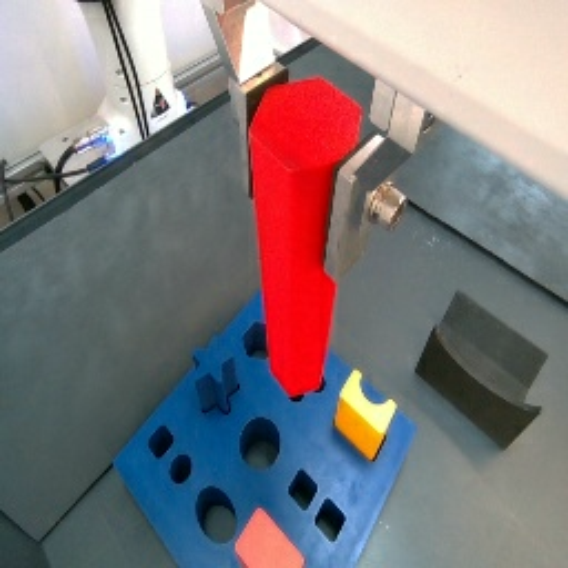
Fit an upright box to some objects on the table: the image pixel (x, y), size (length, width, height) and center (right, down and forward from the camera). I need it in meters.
black curved block: [475, 360], [0.118, 0.110, 0.064], [0.250, 0.070, 0.436] m

